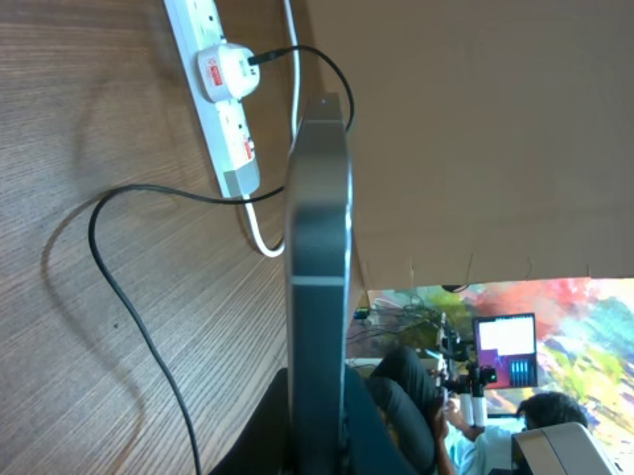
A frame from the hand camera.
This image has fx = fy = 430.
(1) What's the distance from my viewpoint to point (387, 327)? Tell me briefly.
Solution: From where the picture was taken, point (387, 327) is about 98.6 in away.
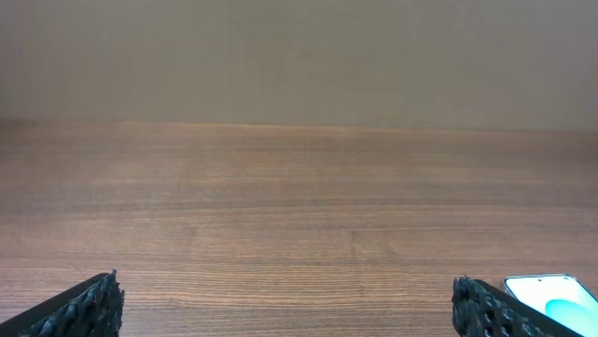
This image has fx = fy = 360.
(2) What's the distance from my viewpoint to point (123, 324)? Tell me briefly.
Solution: From where the picture was taken, point (123, 324) is about 11.0 in away.
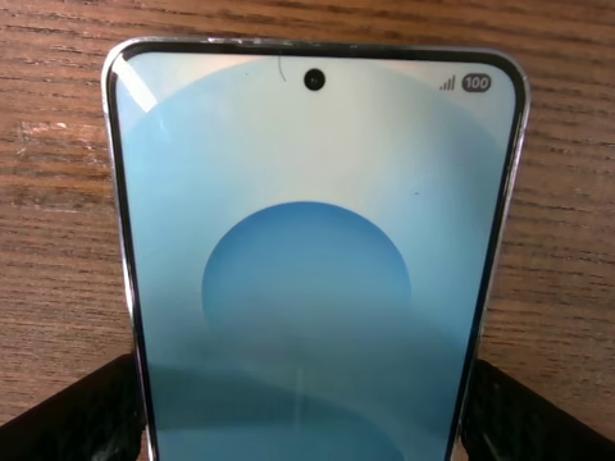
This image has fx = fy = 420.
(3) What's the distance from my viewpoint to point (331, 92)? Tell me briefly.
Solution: From where the picture was taken, point (331, 92) is about 2.7 in away.
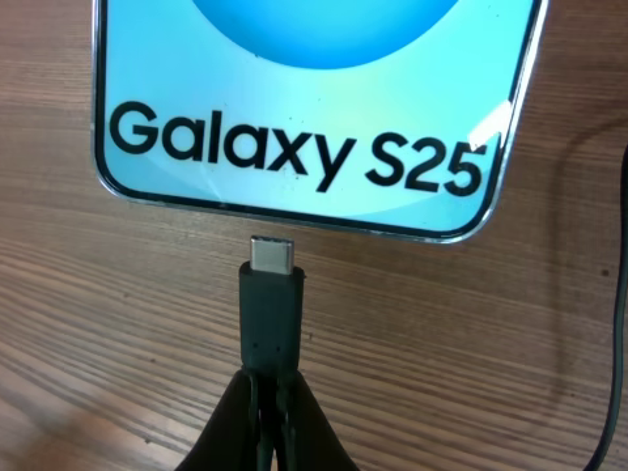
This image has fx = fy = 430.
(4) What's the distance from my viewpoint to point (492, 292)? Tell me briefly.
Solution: From where the picture was taken, point (492, 292) is about 10.2 in away.
